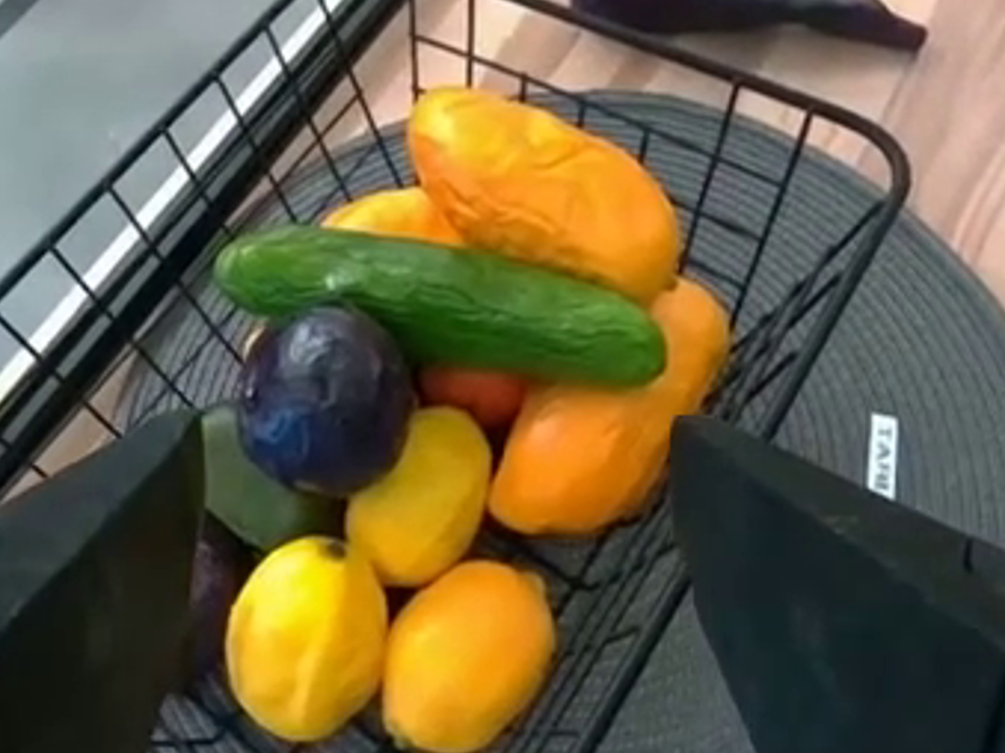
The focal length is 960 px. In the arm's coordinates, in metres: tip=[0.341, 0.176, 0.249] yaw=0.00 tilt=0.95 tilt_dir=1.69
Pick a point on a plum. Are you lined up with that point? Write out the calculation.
Plum: pixel (321, 395)
Spot straight below the gripper: (526, 751)
Gap right in the image ≈ -0.054 m
Gap up in the image ≈ 0.098 m
Image right, in the arm's axes = (cos(yaw), sin(yaw)) = (cos(0.00), sin(0.00)) = (1.000, 0.000)
Image up, in the arm's axes = (-sin(yaw), cos(yaw)) = (0.000, 1.000)
Move = gap right × image right + gap up × image up = -0.054 × (1.000, 0.000) + 0.098 × (0.000, 1.000) = (-0.054, 0.098) m
Goal = tip + move = (0.341, 0.176) + (-0.054, 0.098) = (0.287, 0.274) m
Length of the move = √((-0.054)² + 0.098²) = 0.112 m
Lined up (within 0.02 m)? 0.112 ≥ 0.02, so no
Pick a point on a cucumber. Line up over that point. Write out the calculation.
Cucumber: pixel (437, 306)
Spot straight below the gripper: (526, 751)
Gap right in the image ≈ -0.017 m
Gap up in the image ≈ 0.136 m
Image right, in the arm's axes = (cos(yaw), sin(yaw)) = (cos(0.00), sin(0.00)) = (1.000, 0.000)
Image up, in the arm's axes = (-sin(yaw), cos(yaw)) = (0.000, 1.000)
Move = gap right × image right + gap up × image up = -0.017 × (1.000, 0.000) + 0.136 × (0.000, 1.000) = (-0.017, 0.136) m
Goal = tip + move = (0.341, 0.176) + (-0.017, 0.136) = (0.324, 0.312) m
Length of the move = √((-0.017)² + 0.136²) = 0.137 m
Lined up already (within 0.02 m)? 0.137 ≥ 0.02, so no
